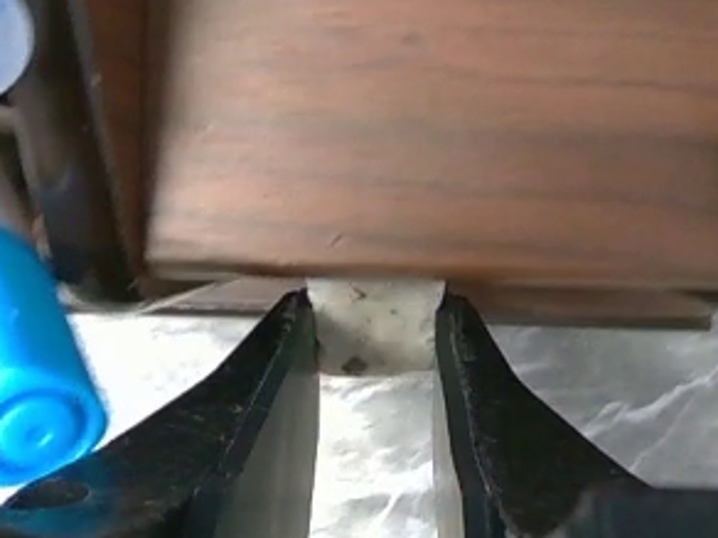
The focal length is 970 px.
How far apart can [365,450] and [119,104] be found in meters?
0.047

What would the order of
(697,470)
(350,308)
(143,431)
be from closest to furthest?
1. (143,431)
2. (350,308)
3. (697,470)

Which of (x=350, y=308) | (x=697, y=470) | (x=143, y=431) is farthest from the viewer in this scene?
(x=697, y=470)

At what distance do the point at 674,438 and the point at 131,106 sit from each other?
0.436ft

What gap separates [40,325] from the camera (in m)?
0.093

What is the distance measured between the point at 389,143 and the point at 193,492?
0.044 metres

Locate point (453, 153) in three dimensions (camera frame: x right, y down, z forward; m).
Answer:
(0.010, -0.013, 0.104)

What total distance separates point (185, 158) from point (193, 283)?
1.6 cm

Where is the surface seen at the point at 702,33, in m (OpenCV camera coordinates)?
(0.037, -0.025, 0.101)

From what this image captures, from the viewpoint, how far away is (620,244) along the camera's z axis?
0.340 ft

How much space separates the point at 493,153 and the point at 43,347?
49 millimetres

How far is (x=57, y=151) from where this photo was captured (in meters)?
0.096

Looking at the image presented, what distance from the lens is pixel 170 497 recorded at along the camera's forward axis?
3.03 inches

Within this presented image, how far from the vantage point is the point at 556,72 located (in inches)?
4.03

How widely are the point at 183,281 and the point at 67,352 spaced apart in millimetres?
23

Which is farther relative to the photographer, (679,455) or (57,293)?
(679,455)

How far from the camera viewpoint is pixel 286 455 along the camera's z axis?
0.087m

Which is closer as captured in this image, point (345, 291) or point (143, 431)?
point (143, 431)

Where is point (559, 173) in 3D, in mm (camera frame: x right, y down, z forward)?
(22, -10, 103)

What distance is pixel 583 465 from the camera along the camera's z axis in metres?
0.083

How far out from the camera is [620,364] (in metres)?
0.190

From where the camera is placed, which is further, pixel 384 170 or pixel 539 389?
pixel 539 389

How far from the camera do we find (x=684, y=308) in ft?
0.566
